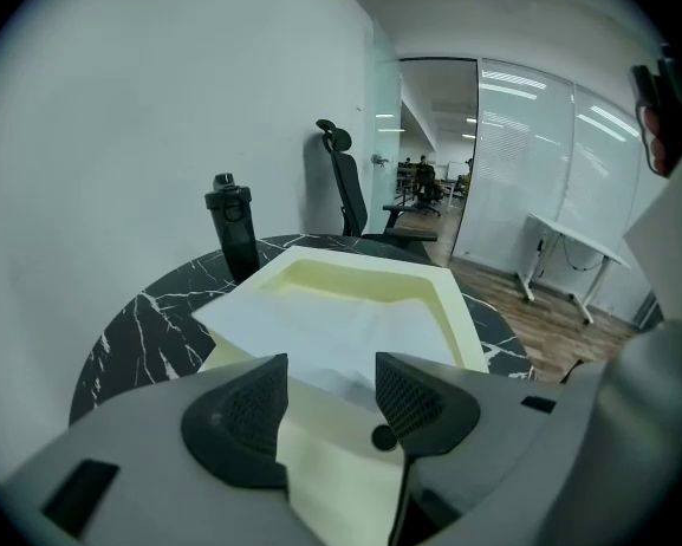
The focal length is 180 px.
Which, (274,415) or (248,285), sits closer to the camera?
(274,415)

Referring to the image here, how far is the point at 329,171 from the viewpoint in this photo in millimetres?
1050

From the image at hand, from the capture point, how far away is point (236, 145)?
53.5 cm

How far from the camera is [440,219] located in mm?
3371

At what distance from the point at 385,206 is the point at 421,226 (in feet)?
6.61

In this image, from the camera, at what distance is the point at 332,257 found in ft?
1.10

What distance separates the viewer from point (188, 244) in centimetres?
50.9

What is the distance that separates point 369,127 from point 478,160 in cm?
125.2

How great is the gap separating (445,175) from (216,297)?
5272 millimetres

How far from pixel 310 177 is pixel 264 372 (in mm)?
1055

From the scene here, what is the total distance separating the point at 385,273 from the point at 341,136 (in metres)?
0.96

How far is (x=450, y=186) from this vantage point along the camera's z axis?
146.57 inches

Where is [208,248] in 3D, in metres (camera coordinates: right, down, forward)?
(-0.509, -0.094, 0.584)

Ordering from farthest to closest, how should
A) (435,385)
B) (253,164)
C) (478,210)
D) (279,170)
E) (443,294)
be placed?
(478,210) > (279,170) > (253,164) > (443,294) > (435,385)

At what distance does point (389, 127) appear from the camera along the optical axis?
154.1 centimetres

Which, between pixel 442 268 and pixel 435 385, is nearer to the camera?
pixel 435 385

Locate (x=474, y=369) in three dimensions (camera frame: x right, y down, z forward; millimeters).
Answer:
(134, 95, 143)

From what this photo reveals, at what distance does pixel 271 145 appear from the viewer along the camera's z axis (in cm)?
65.8

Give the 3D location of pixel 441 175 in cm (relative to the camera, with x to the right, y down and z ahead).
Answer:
(259.9, -248.8, 395.1)

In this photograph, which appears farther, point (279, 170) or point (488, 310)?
point (279, 170)

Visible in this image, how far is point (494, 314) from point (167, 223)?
91.3 centimetres

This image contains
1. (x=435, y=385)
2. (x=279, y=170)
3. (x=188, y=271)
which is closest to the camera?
(x=435, y=385)

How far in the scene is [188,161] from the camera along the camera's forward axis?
41.4 centimetres
